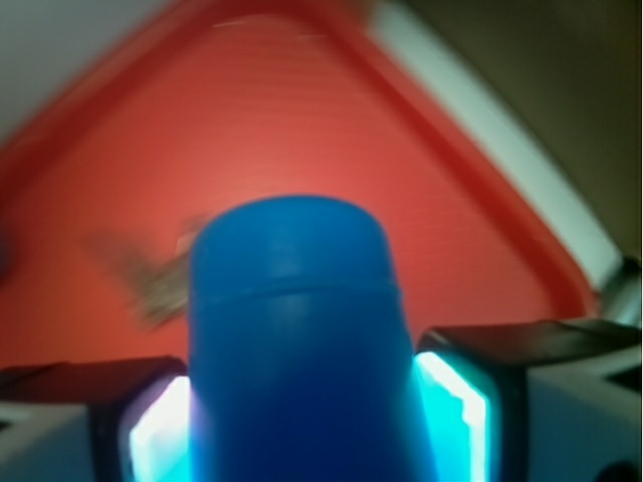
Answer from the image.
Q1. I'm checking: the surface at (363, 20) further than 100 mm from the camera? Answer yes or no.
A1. Yes

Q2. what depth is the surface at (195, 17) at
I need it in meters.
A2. About 0.177 m

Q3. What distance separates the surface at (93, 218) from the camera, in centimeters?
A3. About 17.9 cm

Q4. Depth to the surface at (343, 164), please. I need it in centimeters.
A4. About 18.7 cm

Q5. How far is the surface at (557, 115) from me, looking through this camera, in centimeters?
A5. About 17.5 cm

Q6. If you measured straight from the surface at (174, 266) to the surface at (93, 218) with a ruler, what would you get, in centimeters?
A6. About 5.4 cm

